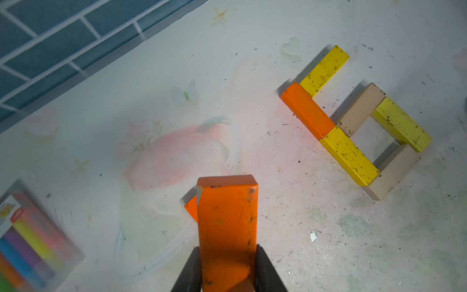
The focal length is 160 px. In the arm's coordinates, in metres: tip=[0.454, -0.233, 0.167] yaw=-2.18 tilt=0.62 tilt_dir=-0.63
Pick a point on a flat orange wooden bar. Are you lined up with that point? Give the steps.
Flat orange wooden bar: at (227, 214)
Where the gripper would land if lowered vertically: (228, 248)
Gap right in the picture ≈ 0.000 m
Gap up in the picture ≈ 0.022 m
Picture right, in the arm's axes = (cos(yaw), sin(yaw)) = (cos(-2.18), sin(-2.18)) = (-0.572, -0.820)
Picture up, in the arm's axes = (-sin(yaw), cos(yaw)) = (0.820, -0.572)
Move = gap right * picture right + gap up * picture up = 0.000 * (-0.572, -0.820) + 0.022 * (0.820, -0.572) = (0.018, -0.013) m
Goal = tip + move = (0.454, -0.233) + (0.018, -0.013) = (0.472, -0.246) m
Length of the move = sqrt(0.018^2 + (-0.013)^2) = 0.022 m
Lined up (within 0.02 m)? 0.022 >= 0.02, so no
